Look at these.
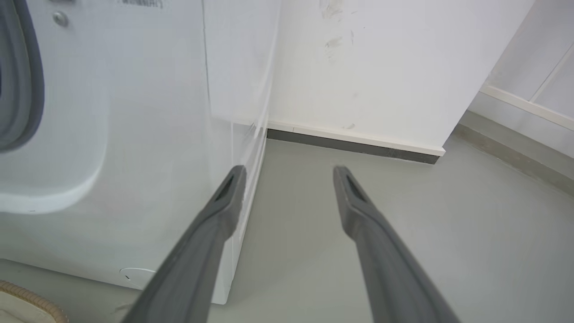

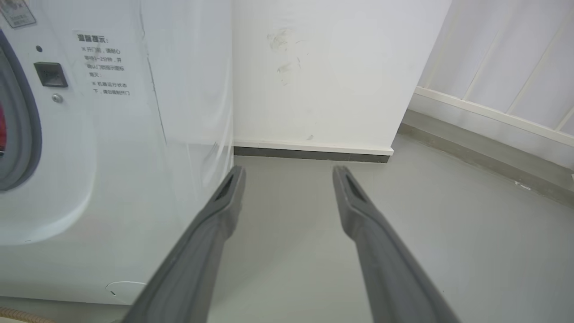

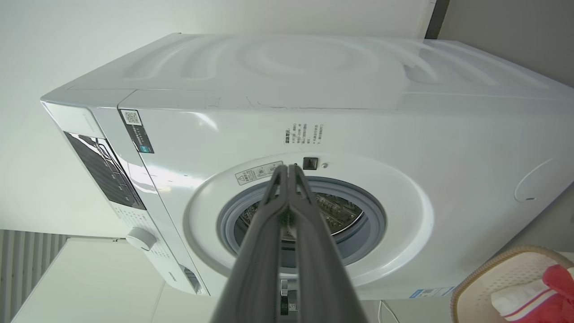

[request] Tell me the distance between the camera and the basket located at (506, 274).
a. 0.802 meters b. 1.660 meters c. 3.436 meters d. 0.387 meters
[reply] d
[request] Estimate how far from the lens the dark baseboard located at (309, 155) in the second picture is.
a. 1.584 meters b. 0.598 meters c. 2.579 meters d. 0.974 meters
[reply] d
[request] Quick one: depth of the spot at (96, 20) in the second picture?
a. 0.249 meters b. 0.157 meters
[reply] b
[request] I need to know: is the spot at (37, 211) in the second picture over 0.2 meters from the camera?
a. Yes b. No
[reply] a
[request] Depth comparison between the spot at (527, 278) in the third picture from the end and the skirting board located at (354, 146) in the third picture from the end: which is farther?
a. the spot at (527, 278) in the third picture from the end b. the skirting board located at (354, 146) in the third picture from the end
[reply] b
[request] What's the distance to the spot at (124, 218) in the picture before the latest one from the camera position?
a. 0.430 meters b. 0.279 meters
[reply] b
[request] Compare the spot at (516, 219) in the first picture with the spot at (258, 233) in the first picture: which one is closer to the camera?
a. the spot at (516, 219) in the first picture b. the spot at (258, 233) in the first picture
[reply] b
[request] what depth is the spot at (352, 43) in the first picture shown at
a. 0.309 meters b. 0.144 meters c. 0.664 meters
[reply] c
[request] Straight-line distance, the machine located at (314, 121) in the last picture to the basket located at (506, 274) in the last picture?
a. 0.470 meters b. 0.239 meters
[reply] a
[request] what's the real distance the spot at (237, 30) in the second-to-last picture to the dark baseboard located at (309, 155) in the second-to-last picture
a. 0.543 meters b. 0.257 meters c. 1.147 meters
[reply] a
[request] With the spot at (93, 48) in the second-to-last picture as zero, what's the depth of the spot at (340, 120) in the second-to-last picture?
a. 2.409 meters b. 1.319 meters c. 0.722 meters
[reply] c
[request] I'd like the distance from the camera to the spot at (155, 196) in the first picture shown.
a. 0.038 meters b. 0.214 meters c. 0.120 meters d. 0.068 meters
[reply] b
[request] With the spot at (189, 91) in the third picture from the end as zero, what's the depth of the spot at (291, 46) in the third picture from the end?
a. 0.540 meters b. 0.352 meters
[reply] a
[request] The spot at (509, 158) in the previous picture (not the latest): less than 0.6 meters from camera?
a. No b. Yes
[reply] a
